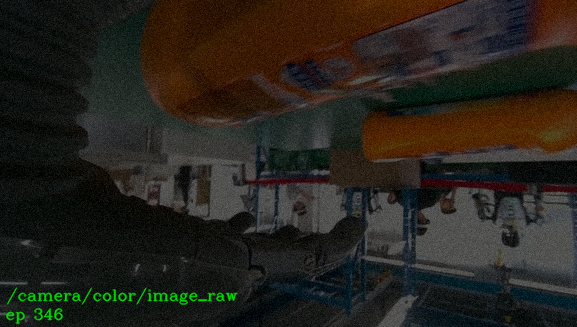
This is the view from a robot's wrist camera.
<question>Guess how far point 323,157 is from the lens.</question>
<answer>About 3.0m.</answer>
